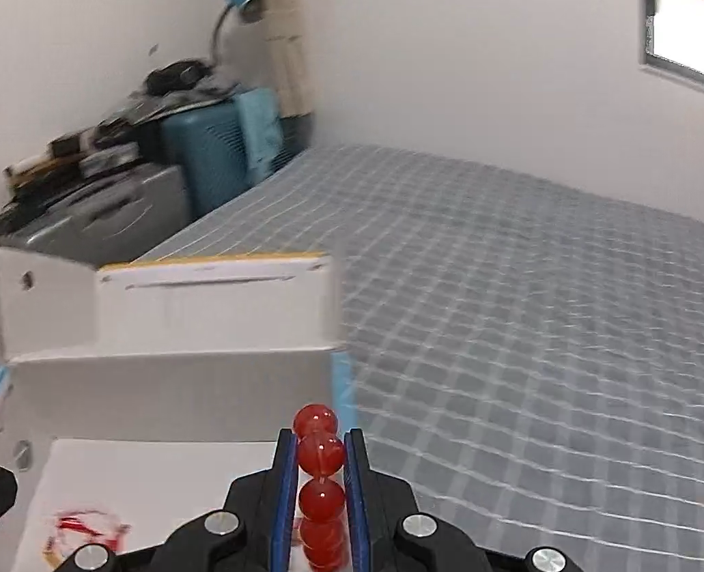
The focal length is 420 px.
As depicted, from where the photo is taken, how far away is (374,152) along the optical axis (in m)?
1.191

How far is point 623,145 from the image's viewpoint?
90.5 cm

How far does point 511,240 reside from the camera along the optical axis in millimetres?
838

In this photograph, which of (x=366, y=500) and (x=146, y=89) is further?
(x=146, y=89)

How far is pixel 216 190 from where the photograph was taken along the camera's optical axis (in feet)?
3.342

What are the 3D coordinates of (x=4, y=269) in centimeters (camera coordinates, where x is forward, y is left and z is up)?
(32.6, 35.6, 3.1)

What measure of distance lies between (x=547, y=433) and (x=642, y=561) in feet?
0.599

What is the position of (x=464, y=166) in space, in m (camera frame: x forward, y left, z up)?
(1.092, -0.307, 0.330)

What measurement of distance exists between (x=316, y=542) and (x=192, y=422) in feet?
0.987

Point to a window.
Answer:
[703, 12]

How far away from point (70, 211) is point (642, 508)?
1026mm

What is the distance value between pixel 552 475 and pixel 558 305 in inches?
13.80

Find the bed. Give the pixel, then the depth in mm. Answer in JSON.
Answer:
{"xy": [553, 340], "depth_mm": 564}

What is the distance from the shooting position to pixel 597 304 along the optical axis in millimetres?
643

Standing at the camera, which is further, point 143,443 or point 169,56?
point 169,56

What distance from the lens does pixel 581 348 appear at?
545 mm

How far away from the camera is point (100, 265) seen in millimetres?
767

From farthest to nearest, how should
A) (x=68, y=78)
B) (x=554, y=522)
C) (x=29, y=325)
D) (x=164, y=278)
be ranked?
(x=68, y=78) → (x=164, y=278) → (x=29, y=325) → (x=554, y=522)

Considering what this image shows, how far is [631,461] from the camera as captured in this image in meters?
0.364

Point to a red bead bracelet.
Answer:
(322, 500)
